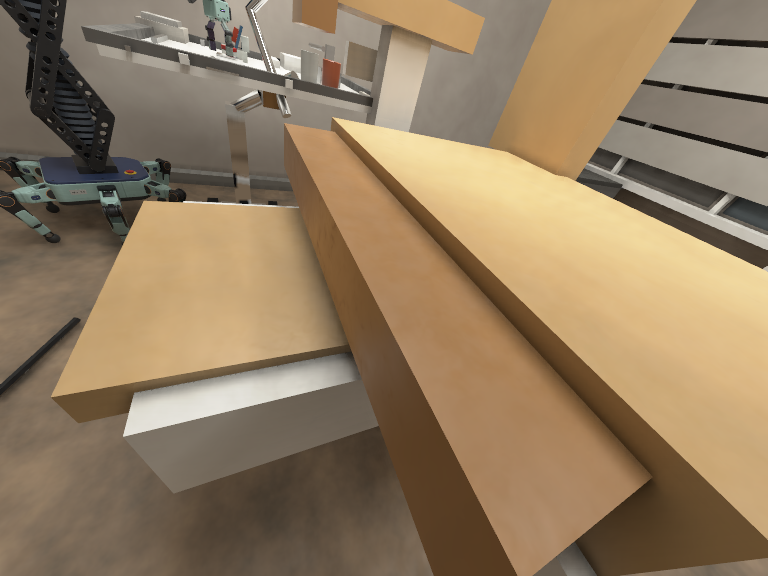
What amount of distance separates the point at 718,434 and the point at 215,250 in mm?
676

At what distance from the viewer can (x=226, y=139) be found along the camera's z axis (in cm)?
201.0

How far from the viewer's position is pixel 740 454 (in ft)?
0.68

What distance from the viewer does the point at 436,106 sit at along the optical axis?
2424 millimetres

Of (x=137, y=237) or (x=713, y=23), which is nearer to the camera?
(x=137, y=237)

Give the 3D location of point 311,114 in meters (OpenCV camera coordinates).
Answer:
(-0.566, -1.355, 2.108)

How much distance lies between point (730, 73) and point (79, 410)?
3.15 meters

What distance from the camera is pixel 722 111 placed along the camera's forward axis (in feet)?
5.53

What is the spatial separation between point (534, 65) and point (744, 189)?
1709mm

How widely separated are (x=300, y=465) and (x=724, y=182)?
2.83m

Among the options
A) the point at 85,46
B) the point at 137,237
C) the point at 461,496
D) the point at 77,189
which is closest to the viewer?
the point at 461,496

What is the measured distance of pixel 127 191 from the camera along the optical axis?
1364 millimetres

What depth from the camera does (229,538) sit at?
27.48 inches

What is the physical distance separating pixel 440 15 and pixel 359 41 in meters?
1.39

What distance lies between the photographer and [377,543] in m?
0.76

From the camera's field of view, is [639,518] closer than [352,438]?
Yes

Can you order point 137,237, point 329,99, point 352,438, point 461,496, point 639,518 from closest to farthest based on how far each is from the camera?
point 461,496
point 639,518
point 137,237
point 352,438
point 329,99

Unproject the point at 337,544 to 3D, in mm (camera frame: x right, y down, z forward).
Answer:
(-127, 700, 737)

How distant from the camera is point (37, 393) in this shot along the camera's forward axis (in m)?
0.84

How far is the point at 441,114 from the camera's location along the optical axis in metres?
2.49

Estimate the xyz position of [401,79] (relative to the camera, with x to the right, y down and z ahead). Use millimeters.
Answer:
(66, -783, 1013)

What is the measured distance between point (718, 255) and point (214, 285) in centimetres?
113.3

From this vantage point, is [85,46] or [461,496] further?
[85,46]
